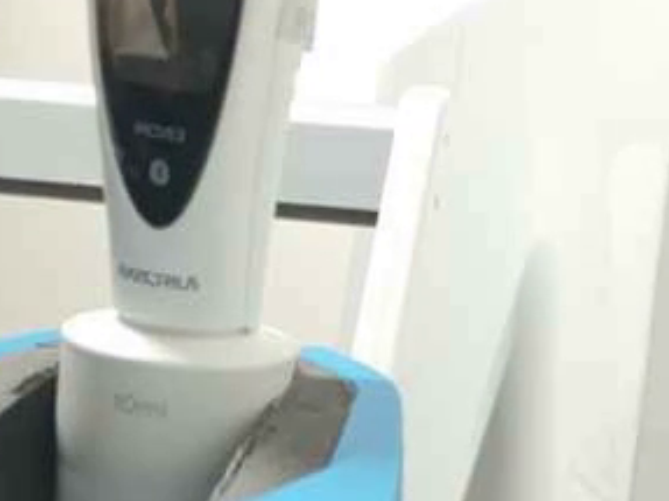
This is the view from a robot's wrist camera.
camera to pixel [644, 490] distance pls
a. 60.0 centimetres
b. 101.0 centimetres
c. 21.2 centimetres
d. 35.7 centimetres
d

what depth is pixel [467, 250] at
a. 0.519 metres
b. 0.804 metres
a

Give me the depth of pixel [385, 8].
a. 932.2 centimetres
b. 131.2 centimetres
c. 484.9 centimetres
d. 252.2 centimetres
b

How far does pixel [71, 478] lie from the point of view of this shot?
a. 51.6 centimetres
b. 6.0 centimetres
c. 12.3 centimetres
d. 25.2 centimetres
c

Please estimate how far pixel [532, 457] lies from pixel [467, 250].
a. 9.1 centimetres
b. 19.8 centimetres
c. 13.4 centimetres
c

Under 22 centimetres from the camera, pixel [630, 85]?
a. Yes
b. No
b

